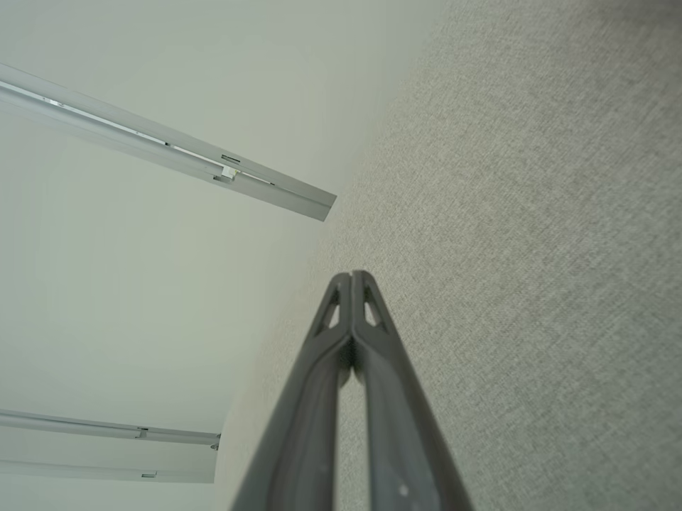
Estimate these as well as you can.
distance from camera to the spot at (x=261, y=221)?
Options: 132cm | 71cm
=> 71cm
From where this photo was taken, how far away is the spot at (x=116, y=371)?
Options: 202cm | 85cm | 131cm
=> 85cm
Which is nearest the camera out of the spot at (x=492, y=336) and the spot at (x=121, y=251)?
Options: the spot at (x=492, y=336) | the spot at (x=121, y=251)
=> the spot at (x=492, y=336)
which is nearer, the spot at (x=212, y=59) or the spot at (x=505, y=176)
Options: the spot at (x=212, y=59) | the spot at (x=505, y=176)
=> the spot at (x=505, y=176)
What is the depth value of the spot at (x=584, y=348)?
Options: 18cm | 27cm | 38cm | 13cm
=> 13cm
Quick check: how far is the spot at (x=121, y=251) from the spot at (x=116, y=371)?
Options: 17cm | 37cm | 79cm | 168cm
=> 37cm
